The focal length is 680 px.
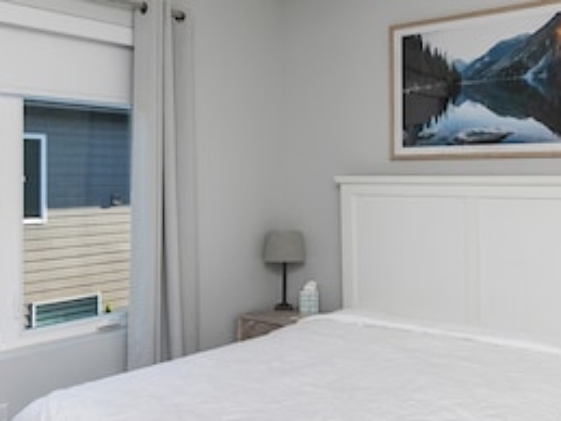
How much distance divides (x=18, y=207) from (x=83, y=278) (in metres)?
0.51

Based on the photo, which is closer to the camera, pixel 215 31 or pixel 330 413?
pixel 330 413

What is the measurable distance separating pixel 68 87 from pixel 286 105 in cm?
151

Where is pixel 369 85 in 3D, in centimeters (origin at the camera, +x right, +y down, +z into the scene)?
(52, -73, 397)

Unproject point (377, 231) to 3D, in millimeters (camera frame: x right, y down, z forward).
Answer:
(546, 112, 3808)

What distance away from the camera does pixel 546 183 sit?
3.17 meters

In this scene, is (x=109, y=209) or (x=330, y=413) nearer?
(x=330, y=413)

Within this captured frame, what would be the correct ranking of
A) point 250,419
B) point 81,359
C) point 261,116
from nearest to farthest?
point 250,419 → point 81,359 → point 261,116

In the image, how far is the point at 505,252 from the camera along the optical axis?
3.32 m

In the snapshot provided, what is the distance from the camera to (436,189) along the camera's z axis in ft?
11.7

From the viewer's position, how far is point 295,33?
4.33 meters

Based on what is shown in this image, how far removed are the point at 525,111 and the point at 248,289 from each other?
193 centimetres

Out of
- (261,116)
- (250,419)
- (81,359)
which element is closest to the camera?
(250,419)

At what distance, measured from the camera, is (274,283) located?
4418 mm

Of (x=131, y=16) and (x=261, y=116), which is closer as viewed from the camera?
(x=131, y=16)

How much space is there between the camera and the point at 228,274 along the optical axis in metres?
4.12

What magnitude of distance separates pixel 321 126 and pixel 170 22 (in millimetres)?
1154

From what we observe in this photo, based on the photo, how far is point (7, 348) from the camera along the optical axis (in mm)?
3208

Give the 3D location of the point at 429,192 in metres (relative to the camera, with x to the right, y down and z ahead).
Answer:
(0.79, -0.10, 3.58)

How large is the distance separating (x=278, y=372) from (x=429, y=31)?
2.06m

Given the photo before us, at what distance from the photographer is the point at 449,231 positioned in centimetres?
351

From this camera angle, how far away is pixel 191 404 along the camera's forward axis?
7.53 feet

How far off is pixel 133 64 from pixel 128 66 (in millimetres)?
32
